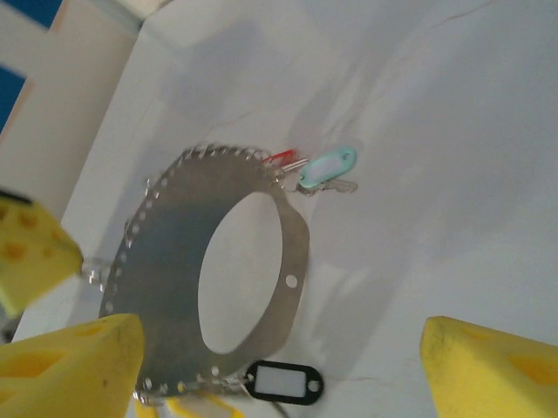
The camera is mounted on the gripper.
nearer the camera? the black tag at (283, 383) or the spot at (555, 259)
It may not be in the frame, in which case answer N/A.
the spot at (555, 259)
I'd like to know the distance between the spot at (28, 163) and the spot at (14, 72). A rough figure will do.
7 in
